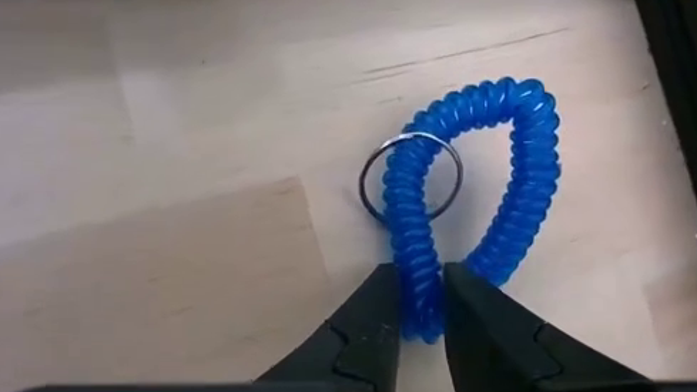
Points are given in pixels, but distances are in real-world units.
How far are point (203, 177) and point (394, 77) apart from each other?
0.05 meters

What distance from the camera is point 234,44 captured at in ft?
0.35

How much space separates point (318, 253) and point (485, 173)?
47 millimetres

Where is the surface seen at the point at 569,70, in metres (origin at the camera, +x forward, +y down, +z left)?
(0.126, -0.035, -0.062)

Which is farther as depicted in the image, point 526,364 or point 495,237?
point 495,237

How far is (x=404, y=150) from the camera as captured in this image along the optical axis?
10.2cm

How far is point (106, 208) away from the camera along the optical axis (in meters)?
0.10

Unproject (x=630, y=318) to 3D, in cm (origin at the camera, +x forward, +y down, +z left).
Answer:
(12.1, 3.4, -7.8)

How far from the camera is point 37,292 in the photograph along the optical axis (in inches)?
3.70

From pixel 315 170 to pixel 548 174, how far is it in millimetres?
52

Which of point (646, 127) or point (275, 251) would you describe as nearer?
point (275, 251)

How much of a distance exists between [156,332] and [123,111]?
0.05 m

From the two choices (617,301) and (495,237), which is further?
(617,301)

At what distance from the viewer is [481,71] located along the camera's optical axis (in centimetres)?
12.0

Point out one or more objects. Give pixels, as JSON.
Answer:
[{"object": "blue coil ring", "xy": [481, 186]}]

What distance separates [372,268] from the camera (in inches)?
4.26

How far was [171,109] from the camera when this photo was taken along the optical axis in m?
0.10

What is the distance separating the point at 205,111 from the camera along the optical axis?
104 millimetres
